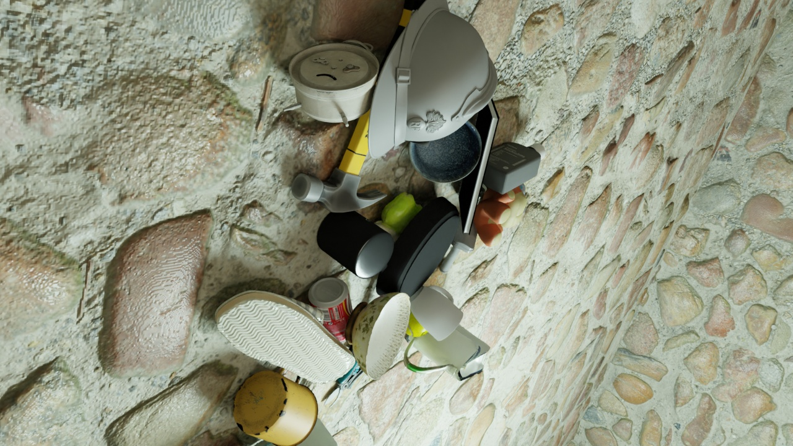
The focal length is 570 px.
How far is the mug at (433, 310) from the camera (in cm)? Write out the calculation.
Opposite edges: (418, 290), (454, 330)
Physical span ≈ 10.1 cm
Apparent span = sqrt((454 - 418)^2 + (330 - 290)^2) = 54 px
Distance = focal length * physical span / apparent span = 570 * 10.1 / 54 = 106.6 cm
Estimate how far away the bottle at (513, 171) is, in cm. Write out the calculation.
Opposite edges: (486, 167), (539, 167)
Physical span ≈ 10.2 cm
Apparent span = 539 - 486 = 53 px
Distance = focal length * physical span / apparent span = 570 * 10.2 / 53 = 109.7 cm
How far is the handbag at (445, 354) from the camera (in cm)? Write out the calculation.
Opposite edges: (408, 348), (485, 342)
Physical span ≈ 15.4 cm
Apparent span = sqrt((485 - 408)^2 + (348 - 342)^2) = 77 px
Distance = focal length * physical span / apparent span = 570 * 15.4 / 77 = 114.0 cm
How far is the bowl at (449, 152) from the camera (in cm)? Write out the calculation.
Opposite edges: (413, 166), (481, 141)
Physical span ≈ 11.5 cm
Apparent span = sqrt((481 - 413)^2 + (166 - 141)^2) = 72 px
Distance = focal length * physical span / apparent span = 570 * 11.5 / 72 = 91.0 cm
